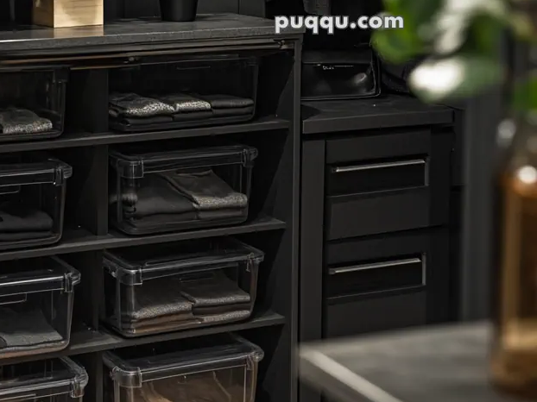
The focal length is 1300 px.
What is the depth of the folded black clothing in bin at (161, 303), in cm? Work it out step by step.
Edges: (123, 314), (192, 307)
Physical span ≈ 16.5 cm
Span in the image = √((192 − 123)² + (314 − 307)²) = 69 px
Distance = focal length × physical span / span in the image = 1300 × 16.5 / 69 = 310.9 cm
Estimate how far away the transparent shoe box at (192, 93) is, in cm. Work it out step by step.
Edges: (108, 96), (257, 89)
Physical span ≈ 35.7 cm
Span in the image = √((257 − 108)² + (96 − 89)²) = 149 px
Distance = focal length × physical span / span in the image = 1300 × 35.7 / 149 = 311.5 cm
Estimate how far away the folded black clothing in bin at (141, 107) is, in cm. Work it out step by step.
Edges: (108, 108), (173, 108)
Physical span ≈ 15.1 cm
Span in the image = 173 − 108 = 65 px
Distance = focal length × physical span / span in the image = 1300 × 15.1 / 65 = 302.0 cm
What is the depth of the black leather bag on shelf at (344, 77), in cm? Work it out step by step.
Edges: (302, 76), (377, 73)
Physical span ≈ 19.8 cm
Span in the image = √((377 − 302)² + (76 − 73)²) = 75 px
Distance = focal length × physical span / span in the image = 1300 × 19.8 / 75 = 343.2 cm
